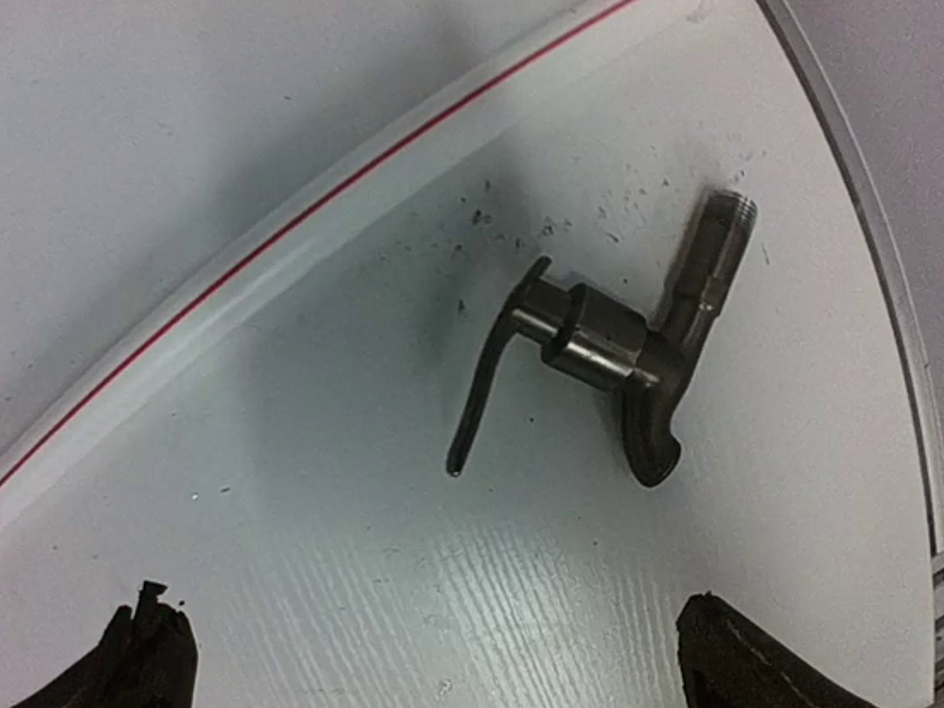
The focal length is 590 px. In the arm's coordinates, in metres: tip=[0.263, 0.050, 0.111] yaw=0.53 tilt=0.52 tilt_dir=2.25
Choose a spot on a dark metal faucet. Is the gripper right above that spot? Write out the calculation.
Dark metal faucet: pixel (599, 341)
Spot straight below the gripper: (465, 504)
Gap right in the picture ≈ 0.044 m
Gap up in the picture ≈ 0.058 m
Picture right, in the arm's axes = (cos(yaw), sin(yaw)) = (cos(0.53), sin(0.53)) = (0.863, 0.506)
Picture up, in the arm's axes = (-sin(yaw), cos(yaw)) = (-0.506, 0.863)
Move = gap right × picture right + gap up × picture up = 0.044 × (0.863, 0.506) + 0.058 × (-0.506, 0.863) = (0.009, 0.072) m
New position = tip + move = (0.263, 0.050) + (0.009, 0.072) = (0.272, 0.122) m
Distance to move = √(0.009² + 0.072²) = 0.073 m
Lined up (within 0.02 m)? 0.073 ≥ 0.02, so no
